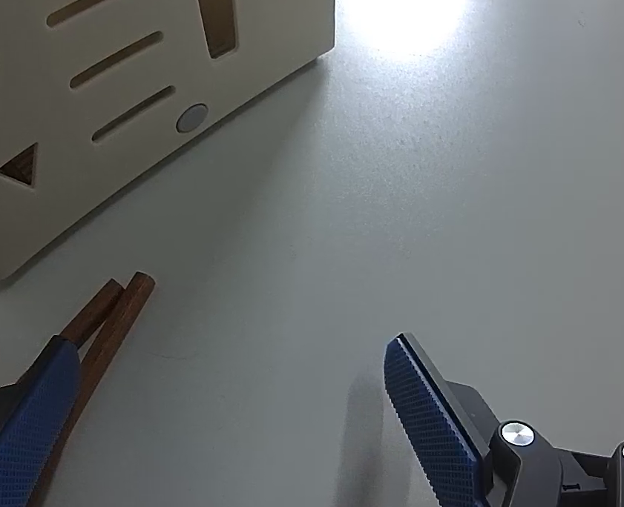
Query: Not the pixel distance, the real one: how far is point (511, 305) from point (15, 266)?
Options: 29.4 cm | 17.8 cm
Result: 17.8 cm
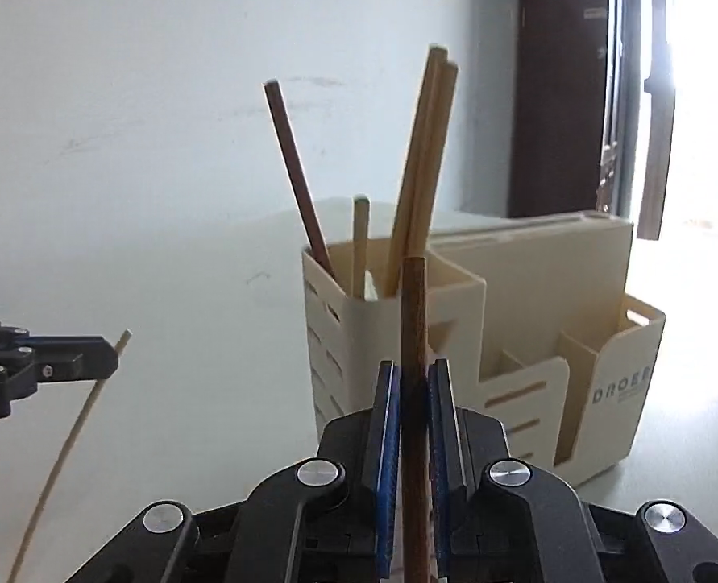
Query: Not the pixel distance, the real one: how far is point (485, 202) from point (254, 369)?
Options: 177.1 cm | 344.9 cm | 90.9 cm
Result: 177.1 cm
